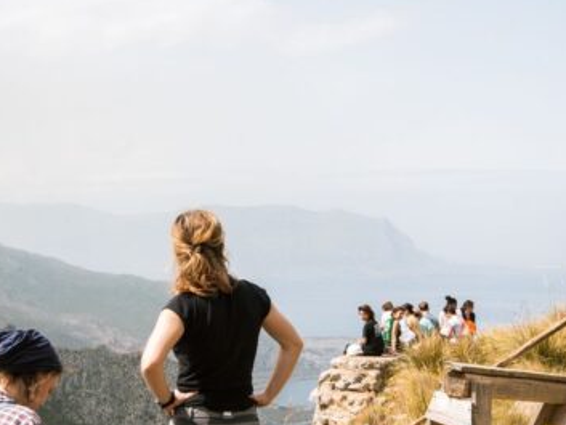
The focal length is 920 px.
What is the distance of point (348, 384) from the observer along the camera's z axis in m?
13.8

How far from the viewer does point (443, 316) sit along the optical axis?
1687 centimetres

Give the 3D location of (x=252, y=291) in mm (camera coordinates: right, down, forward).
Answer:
(-136, 353, 4084)

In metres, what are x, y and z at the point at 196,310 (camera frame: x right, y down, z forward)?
(-0.37, 0.42, 3.94)

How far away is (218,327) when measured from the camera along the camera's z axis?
13.0ft

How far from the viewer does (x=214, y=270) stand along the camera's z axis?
3.96 meters

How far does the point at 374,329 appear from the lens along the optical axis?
50.6 ft

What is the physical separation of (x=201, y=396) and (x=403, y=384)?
8665 mm

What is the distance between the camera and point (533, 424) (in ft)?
17.3

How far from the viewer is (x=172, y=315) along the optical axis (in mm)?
3878

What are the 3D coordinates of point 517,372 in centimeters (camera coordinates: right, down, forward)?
(124, 85, 479)

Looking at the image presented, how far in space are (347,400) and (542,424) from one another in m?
8.46

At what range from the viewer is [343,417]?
13.2 metres

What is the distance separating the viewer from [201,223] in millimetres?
4048

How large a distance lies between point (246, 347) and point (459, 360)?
940cm
